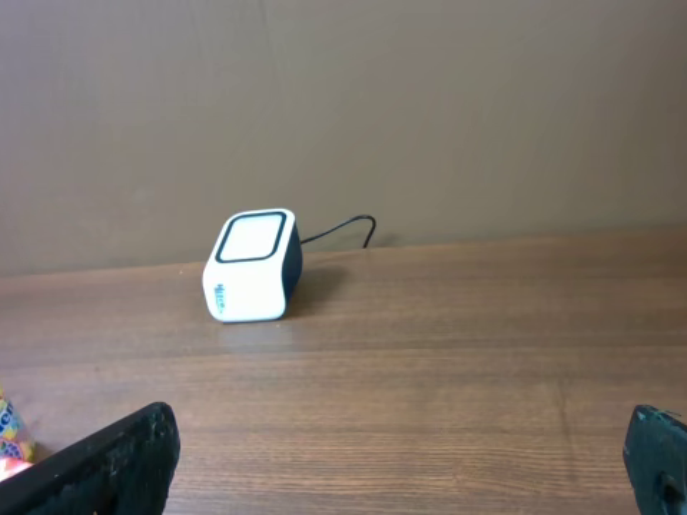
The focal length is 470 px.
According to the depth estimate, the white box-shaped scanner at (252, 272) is 488 mm from the camera.
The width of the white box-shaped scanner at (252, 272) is 101 mm.
